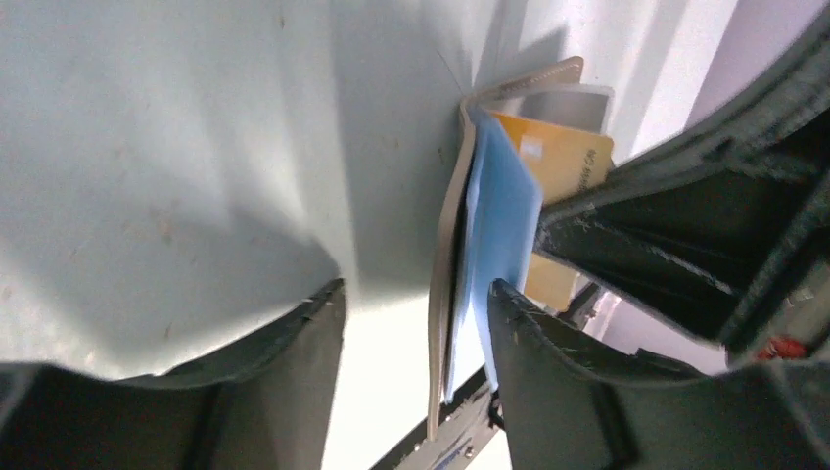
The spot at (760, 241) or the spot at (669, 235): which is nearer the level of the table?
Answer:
the spot at (669, 235)
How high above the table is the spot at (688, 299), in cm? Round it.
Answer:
9 centimetres
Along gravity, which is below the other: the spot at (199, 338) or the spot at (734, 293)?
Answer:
the spot at (199, 338)
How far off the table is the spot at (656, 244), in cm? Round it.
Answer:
8 centimetres
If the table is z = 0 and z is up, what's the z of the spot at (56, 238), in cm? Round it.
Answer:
0 centimetres
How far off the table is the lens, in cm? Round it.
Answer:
10 centimetres
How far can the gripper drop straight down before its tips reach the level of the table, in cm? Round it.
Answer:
2 centimetres
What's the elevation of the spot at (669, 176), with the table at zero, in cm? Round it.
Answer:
8 centimetres
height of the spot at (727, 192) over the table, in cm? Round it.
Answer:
9 centimetres
